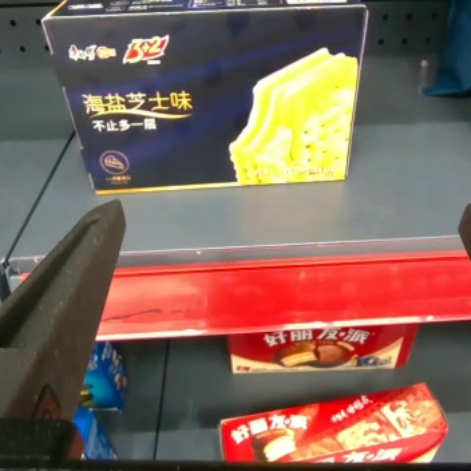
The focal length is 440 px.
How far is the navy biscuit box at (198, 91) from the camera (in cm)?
25.4
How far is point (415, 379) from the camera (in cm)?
61.7
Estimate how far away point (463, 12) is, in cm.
34.7
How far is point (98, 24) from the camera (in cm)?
23.4
